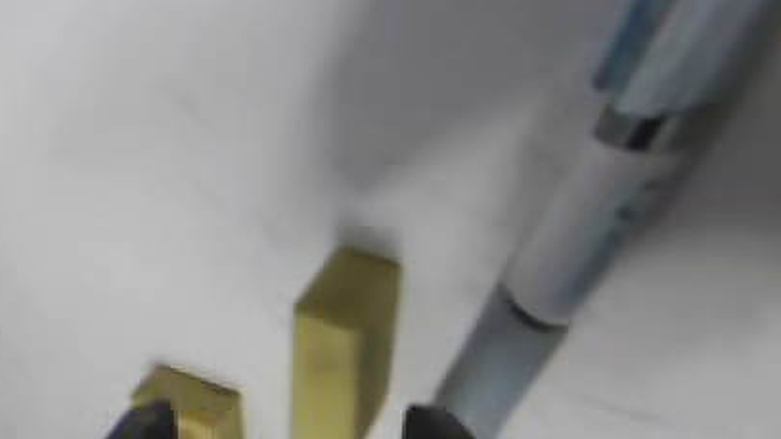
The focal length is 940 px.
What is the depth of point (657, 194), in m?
0.139
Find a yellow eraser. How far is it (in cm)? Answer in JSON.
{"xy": [349, 305], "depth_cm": 16.0}
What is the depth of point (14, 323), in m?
0.237
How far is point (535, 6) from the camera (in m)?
0.134
